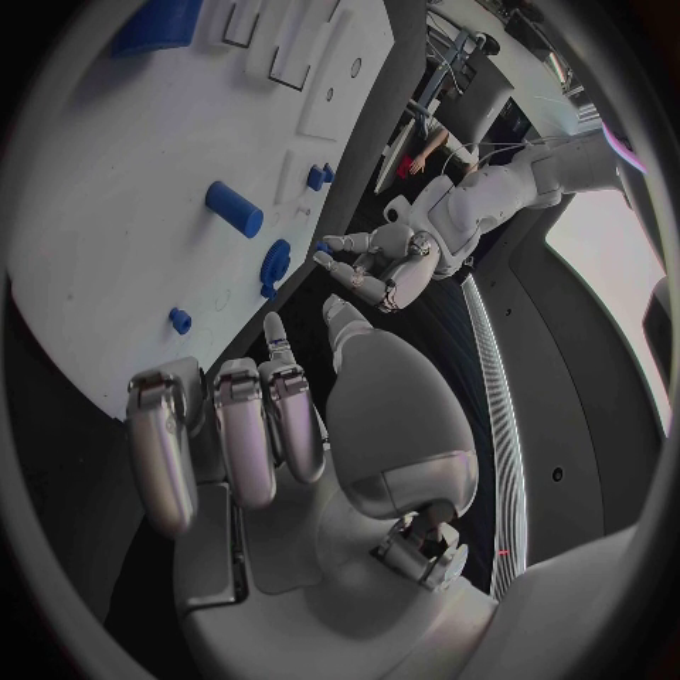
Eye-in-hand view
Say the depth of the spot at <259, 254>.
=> Around 21.7 cm
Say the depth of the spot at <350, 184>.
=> Around 43.7 cm
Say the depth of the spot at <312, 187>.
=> Around 21.0 cm
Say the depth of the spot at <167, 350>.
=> Around 11.9 cm
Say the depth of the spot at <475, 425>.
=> Around 107.3 cm
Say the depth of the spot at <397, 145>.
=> Around 122.6 cm
